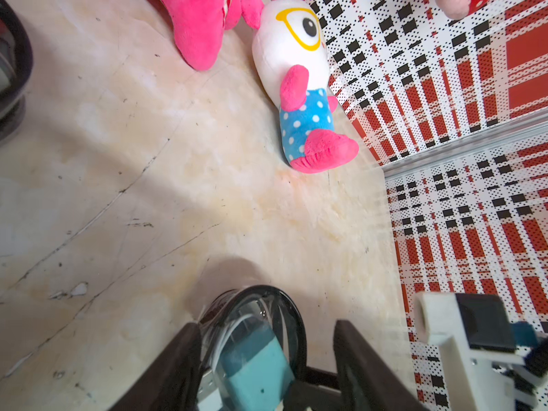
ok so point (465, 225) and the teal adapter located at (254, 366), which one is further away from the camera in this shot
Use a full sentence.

Of point (465, 225) and the teal adapter located at (254, 366), the one sitting further away is point (465, 225).

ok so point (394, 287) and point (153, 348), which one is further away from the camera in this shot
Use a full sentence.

Of point (394, 287) and point (153, 348), the one sitting further away is point (394, 287).

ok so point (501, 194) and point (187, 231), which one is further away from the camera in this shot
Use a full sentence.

Of point (501, 194) and point (187, 231), the one sitting further away is point (501, 194).

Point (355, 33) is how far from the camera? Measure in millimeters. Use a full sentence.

From where the picture was taken, point (355, 33) is about 490 mm away.

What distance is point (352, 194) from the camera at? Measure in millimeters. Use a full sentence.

The estimated depth of point (352, 194) from the camera is 470 mm.

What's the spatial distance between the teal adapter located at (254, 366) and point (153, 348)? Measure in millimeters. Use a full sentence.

Measured in 3D, the distance from the teal adapter located at (254, 366) to point (153, 348) is 63 mm.

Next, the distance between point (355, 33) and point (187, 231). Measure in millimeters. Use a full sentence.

A straight line from point (355, 33) to point (187, 231) would be 534 mm long.

